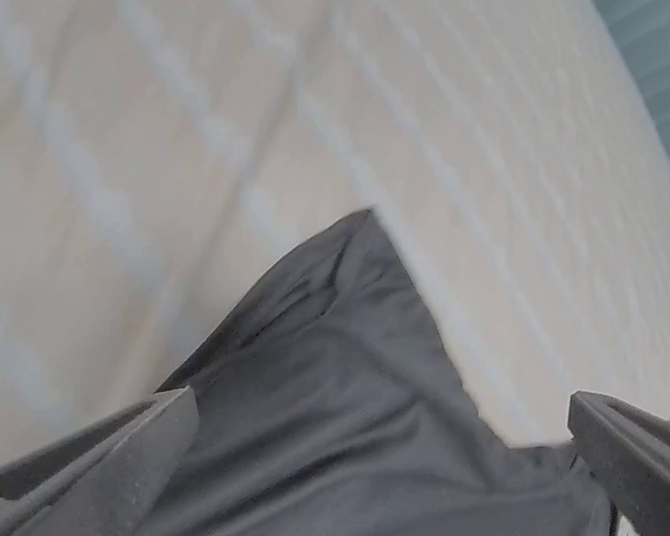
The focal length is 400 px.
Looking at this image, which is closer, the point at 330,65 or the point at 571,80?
the point at 330,65

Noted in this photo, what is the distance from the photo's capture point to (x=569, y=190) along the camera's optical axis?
449 mm

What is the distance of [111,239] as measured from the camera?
0.607ft

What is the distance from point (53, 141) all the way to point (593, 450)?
0.797 ft

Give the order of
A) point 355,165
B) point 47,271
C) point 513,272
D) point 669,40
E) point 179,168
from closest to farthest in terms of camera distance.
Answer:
point 47,271
point 179,168
point 355,165
point 513,272
point 669,40

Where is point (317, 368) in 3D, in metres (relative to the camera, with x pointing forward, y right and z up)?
(0.228, -0.010, -0.057)

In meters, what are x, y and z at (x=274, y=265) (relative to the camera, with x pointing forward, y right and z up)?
(0.228, -0.034, 0.001)

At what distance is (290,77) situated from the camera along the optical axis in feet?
0.82

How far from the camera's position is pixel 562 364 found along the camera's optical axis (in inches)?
14.98

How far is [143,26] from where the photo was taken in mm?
200

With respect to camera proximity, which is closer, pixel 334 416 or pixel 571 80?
pixel 334 416

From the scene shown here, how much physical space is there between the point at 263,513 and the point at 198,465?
0.04 meters

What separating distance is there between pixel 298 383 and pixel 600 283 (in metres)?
0.44

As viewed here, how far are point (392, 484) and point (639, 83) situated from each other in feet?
5.02

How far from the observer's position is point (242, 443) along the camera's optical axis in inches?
7.89

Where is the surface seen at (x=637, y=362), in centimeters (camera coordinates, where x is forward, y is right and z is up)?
(50.1, 44.3, -15.6)

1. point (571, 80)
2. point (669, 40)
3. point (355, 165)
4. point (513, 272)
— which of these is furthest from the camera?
point (669, 40)

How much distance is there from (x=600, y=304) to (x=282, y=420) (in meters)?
0.44

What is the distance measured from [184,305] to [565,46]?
710mm

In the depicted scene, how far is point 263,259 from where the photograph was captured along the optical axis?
0.741 ft

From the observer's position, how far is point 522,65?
1.447 feet

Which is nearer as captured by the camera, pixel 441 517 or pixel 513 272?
pixel 441 517

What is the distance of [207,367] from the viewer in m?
0.20
